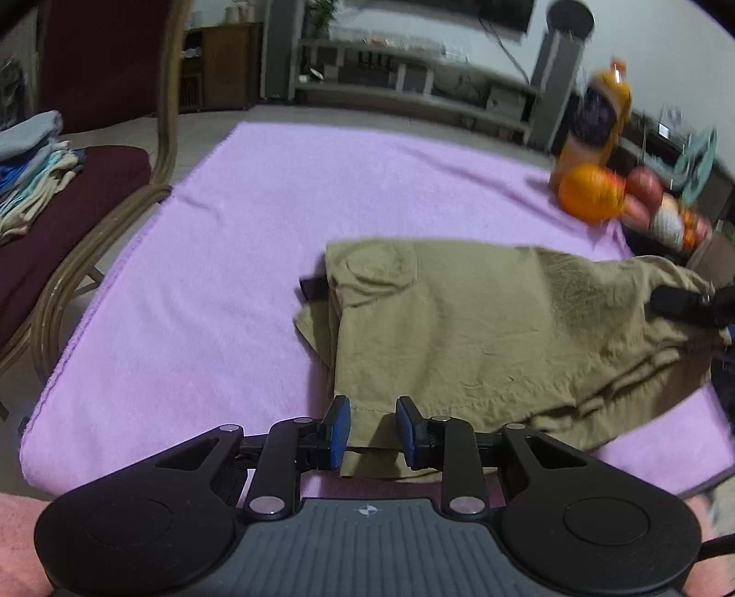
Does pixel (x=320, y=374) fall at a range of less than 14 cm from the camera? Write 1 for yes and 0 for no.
0
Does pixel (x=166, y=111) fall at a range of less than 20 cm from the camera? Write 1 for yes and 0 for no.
0
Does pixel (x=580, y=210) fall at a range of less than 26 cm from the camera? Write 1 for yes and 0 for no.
0
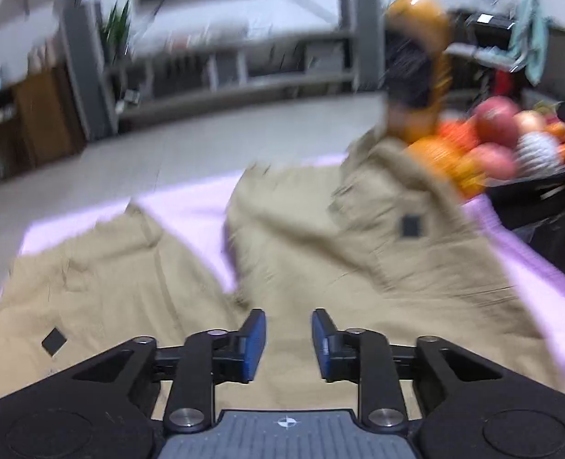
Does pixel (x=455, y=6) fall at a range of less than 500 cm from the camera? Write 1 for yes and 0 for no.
1
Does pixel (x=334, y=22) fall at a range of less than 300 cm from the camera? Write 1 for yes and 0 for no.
1
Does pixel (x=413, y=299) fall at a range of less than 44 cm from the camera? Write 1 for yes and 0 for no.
1
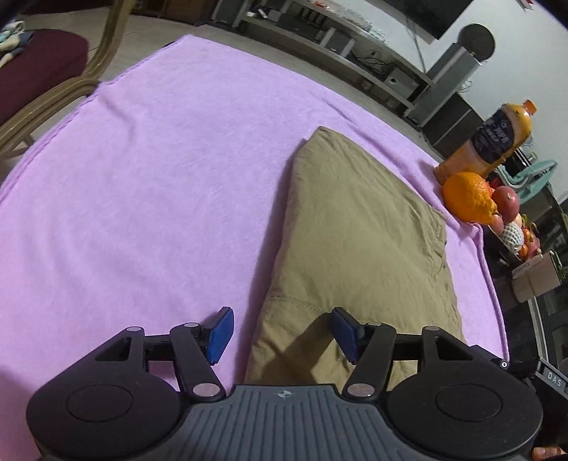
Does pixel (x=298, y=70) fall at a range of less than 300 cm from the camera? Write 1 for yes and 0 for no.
1
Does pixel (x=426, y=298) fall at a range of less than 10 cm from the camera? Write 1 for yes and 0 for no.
0
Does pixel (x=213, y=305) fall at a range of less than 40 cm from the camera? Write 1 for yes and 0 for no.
1
